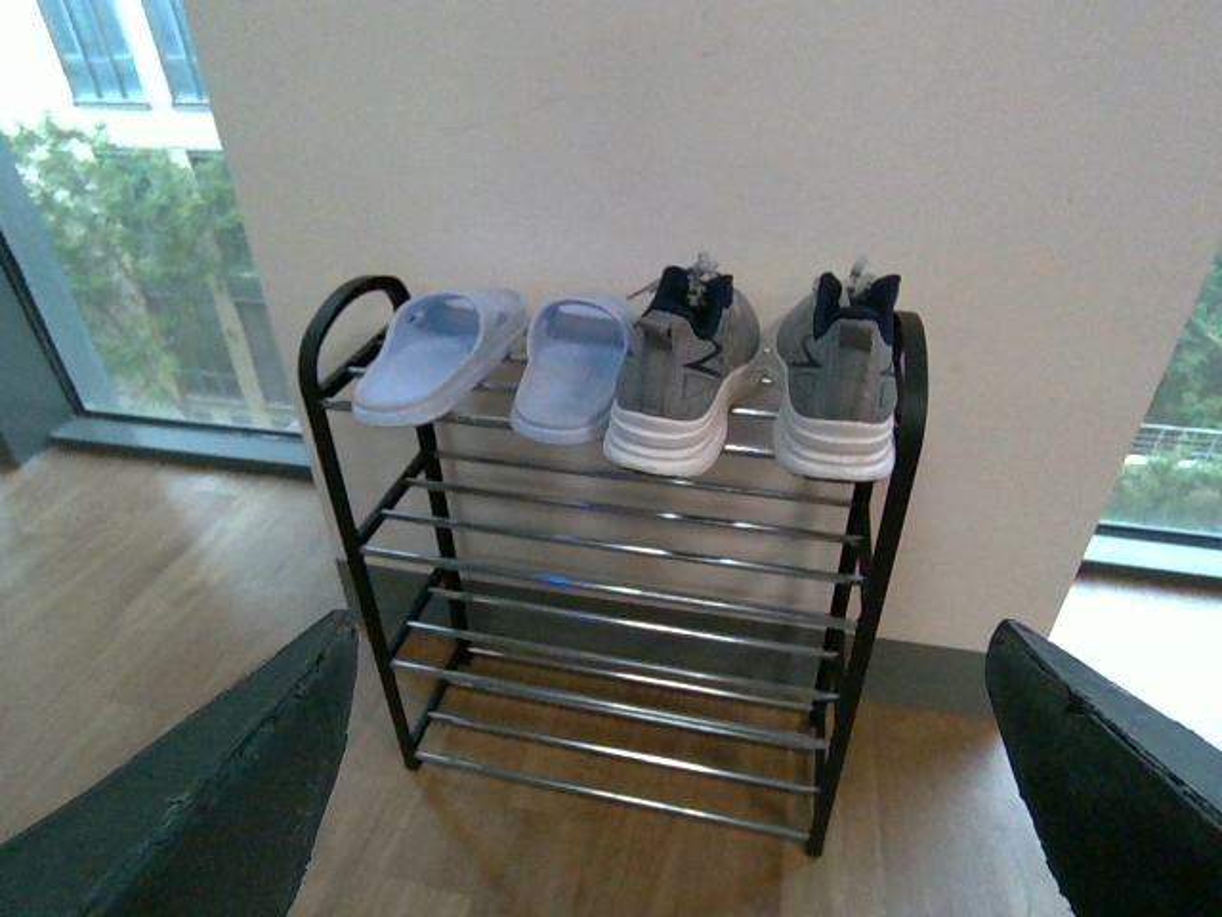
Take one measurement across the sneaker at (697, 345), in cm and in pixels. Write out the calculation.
Physical size: about 15.2 cm
Edge pixels: (660, 475), (718, 273)
Apparent size = sqrt((718 - 660)^2 + (475 - 273)^2) = 210 px
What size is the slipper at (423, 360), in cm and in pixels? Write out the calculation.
Physical size: about 15.1 cm
Edge pixels: (363, 421), (495, 289)
Apparent size = sqrt((495 - 363)^2 + (421 - 289)^2) = 187 px
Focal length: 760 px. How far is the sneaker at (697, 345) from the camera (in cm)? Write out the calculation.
Depth = focal length * physical size / apparent size = 760 * 15.2 / 210 = 55.0 cm
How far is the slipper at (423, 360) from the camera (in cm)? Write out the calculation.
Depth = focal length * physical size / apparent size = 760 * 15.1 / 187 = 61.4 cm
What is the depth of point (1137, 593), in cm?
117.4
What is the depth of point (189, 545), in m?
1.345
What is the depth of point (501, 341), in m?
0.623
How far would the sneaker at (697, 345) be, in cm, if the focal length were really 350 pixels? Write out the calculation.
Depth = focal length * physical size / apparent size = 350 * 15.2 / 210 = 25.3 cm
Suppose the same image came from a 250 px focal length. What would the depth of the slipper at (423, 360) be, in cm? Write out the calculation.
Depth = focal length * physical size / apparent size = 250 * 15.1 / 187 = 20.2 cm
